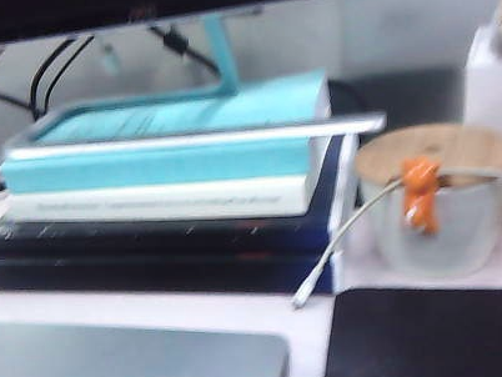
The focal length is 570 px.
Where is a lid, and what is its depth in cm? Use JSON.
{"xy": [450, 144], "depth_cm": 39.0}
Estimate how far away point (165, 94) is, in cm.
55.6
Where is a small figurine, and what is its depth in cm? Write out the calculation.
Pixel: (420, 171)
Edge pixels: (420, 156), (420, 230)
Span in the image = 230 − 156 = 74 px
True span ≈ 4.6 cm
Depth = focal length × true span / span in the image = 570 × 4.6 / 74 = 35.4 cm
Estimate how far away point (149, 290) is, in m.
0.442
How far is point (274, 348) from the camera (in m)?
0.335
